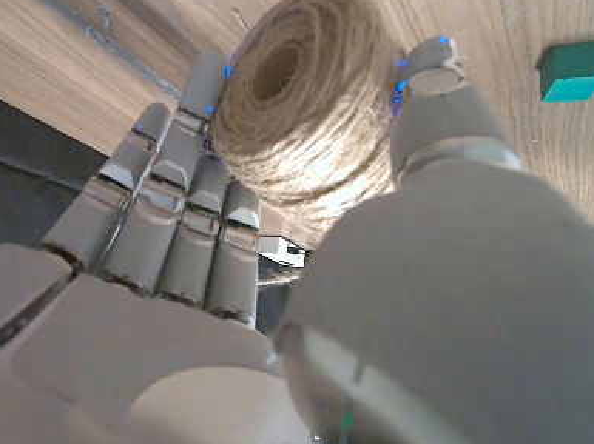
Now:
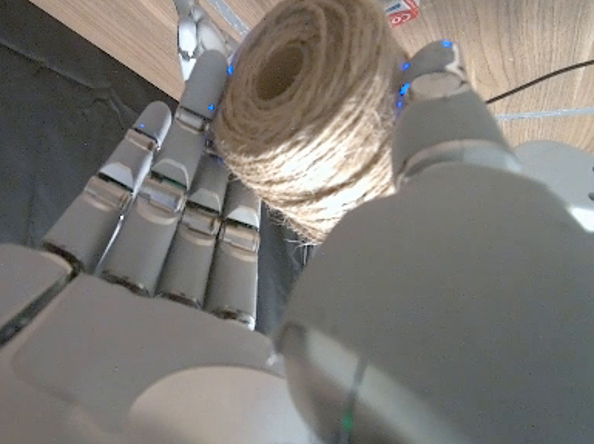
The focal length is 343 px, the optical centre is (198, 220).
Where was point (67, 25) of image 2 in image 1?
[74, 139]
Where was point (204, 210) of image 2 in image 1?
moved
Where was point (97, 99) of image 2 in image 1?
hidden
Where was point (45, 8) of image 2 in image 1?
[53, 126]
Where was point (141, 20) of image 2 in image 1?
hidden
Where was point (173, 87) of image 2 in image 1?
hidden
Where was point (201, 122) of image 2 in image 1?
moved
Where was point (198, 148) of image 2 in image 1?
moved
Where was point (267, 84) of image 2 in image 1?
moved
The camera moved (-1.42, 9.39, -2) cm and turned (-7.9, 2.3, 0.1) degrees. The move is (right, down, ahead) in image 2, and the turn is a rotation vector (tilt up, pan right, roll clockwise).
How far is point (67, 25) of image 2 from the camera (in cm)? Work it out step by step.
Match in image 1: (74, 139)
Lens distortion: small, but non-square pixels can throw off triangulation
Depth by eye ≈ 56.8 cm
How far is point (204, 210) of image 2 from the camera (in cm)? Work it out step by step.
Match in image 1: it moved, so can't triangulate
Depth by eye ≈ 12.5 cm
